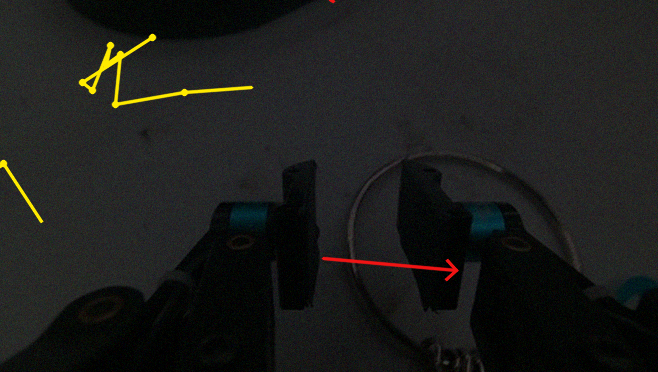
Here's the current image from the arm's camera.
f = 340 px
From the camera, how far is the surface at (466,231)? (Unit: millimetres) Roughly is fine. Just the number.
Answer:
73
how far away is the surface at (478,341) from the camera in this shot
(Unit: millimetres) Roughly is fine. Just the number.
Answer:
72
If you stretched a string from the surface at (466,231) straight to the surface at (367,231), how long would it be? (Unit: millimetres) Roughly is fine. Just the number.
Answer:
57
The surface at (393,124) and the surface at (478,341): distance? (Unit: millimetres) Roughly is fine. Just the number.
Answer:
106
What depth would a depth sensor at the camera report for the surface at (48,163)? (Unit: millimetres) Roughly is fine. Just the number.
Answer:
131
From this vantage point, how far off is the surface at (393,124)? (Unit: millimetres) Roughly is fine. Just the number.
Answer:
158
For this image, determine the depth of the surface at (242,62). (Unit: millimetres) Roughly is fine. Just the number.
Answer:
172
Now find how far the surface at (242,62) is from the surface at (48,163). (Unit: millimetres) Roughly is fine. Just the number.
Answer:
95
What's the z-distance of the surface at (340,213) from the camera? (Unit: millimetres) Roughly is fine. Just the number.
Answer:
130
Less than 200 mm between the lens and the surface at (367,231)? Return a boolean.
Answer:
True
